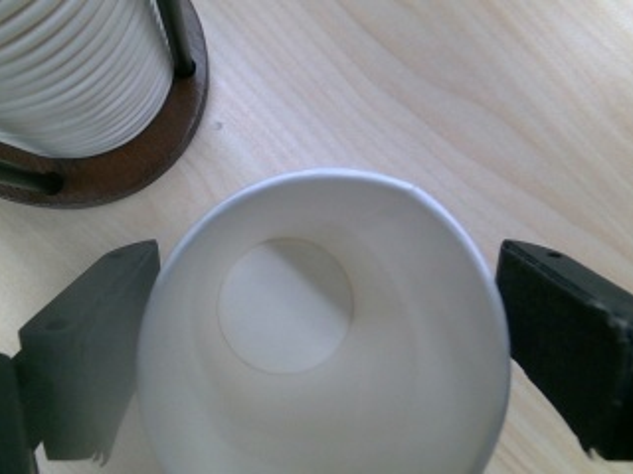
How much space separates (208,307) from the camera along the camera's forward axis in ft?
0.469

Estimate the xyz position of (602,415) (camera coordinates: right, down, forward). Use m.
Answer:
(0.044, 0.028, 0.069)

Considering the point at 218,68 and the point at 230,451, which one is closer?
the point at 230,451

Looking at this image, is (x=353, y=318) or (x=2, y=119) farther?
(x=353, y=318)

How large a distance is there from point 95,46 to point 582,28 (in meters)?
0.206

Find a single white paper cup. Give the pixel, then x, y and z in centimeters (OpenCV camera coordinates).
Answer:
[317,346], at (0.0, 4.3, 17.0)

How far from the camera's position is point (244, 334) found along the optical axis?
166 millimetres

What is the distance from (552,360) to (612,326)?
16 millimetres

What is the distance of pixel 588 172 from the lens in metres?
0.199

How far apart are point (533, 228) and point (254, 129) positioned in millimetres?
128

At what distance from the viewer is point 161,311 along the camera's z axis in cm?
7.8

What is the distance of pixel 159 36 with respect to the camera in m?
0.127

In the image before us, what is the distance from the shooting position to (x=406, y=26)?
0.185m

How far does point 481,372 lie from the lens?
85mm

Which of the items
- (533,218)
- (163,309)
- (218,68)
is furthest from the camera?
(533,218)

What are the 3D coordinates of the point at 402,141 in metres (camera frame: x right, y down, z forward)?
(0.036, -0.040, 0.183)

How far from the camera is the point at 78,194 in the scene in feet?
0.489

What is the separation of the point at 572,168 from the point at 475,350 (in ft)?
0.484
